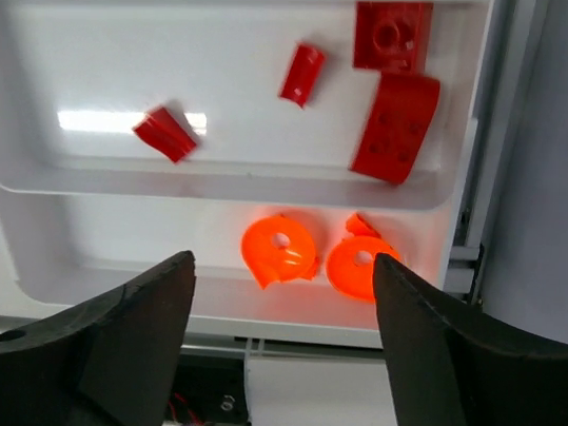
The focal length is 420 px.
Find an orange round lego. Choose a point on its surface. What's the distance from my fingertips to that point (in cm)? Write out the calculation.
Where the fingertips would meet: at (282, 261), depth ~ 14.9 cm
Orange round lego: at (278, 246), depth ~ 26.9 cm
Forward = object depth - fingertip depth = 26.9 - 14.9 = 12.0 cm
Right of the fingertips ~ -0.7 cm
Down from the fingertips ~ 0.5 cm
Straight-line distance = sqrt(forward**2 + right**2 + down**2) = sqrt(12.0**2 + (-0.7)**2 + 0.5**2) = 12.0 cm
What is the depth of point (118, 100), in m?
0.244
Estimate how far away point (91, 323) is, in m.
0.083
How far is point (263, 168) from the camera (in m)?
0.253
